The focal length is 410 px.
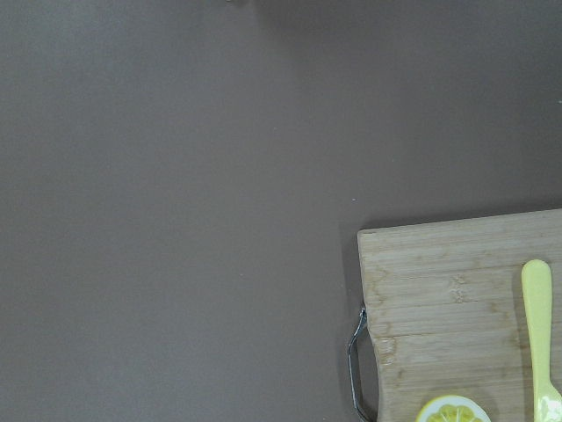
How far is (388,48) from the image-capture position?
13.04 inches

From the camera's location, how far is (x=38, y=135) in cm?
35.3

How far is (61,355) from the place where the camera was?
1.168 ft

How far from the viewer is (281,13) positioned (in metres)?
0.336

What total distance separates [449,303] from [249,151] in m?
0.199

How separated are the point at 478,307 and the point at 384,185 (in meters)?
0.118

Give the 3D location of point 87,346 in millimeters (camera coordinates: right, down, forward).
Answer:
(-168, 116, 354)

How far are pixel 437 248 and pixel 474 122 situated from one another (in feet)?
0.349

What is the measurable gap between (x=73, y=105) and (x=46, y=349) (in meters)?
0.213

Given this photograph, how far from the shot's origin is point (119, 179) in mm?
349

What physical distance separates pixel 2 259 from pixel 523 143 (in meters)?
0.451

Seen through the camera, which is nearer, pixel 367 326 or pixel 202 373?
pixel 367 326

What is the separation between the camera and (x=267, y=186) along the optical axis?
340 millimetres

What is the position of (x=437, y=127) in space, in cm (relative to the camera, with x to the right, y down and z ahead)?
(12.6, -6.9, 33.0)

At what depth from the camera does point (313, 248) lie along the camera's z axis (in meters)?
0.339

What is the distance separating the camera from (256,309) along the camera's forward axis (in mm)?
343

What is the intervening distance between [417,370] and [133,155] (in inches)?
11.38

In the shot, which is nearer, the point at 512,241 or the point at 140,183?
the point at 512,241

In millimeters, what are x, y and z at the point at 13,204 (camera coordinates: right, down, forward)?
(-234, -8, 356)

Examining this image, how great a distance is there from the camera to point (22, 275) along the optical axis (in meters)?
0.357

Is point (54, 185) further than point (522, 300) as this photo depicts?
Yes
